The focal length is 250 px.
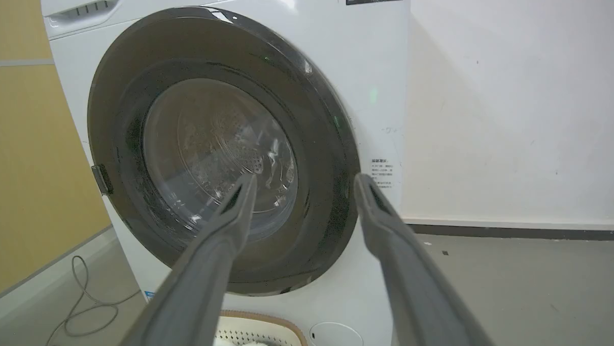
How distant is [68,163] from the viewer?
35.69 inches

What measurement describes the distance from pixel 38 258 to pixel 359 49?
4.134 ft

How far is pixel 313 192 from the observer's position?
37.8cm

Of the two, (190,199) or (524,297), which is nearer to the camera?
(190,199)

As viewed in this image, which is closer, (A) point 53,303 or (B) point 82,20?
(B) point 82,20

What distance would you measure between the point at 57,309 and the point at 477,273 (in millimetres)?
1381

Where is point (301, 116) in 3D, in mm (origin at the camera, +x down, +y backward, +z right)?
(-77, -334, -8)

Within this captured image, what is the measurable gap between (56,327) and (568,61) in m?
1.690

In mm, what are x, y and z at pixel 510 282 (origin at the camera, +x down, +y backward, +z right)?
(328, -739, 609)

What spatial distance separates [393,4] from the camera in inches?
11.22

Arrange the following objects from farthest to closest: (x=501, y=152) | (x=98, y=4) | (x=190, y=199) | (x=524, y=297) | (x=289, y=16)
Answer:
(x=501, y=152) → (x=524, y=297) → (x=190, y=199) → (x=98, y=4) → (x=289, y=16)

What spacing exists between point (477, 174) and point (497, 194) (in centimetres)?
10.5

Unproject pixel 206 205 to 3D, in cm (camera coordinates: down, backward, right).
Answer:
(6.8, -52.3, -21.5)

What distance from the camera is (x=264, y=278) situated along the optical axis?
46.8 centimetres

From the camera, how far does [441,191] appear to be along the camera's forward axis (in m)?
0.880

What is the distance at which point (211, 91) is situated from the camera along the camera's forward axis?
40.1 centimetres

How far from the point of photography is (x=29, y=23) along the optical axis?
0.732m

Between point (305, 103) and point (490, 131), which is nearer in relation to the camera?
point (305, 103)

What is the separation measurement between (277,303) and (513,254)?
0.826 meters

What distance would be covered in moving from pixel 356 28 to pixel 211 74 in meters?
0.207

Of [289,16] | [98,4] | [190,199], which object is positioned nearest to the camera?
[289,16]

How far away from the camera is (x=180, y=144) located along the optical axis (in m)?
0.480

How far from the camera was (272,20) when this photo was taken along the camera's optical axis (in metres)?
0.319
